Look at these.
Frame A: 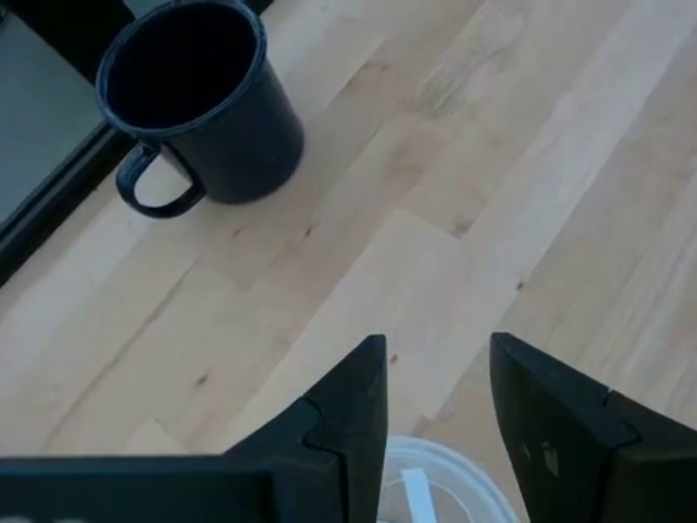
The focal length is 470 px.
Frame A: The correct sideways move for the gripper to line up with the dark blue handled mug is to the left.
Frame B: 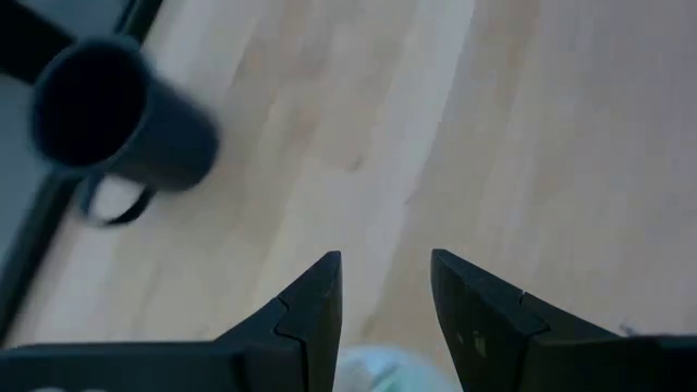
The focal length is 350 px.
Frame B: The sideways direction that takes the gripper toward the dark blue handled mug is left.
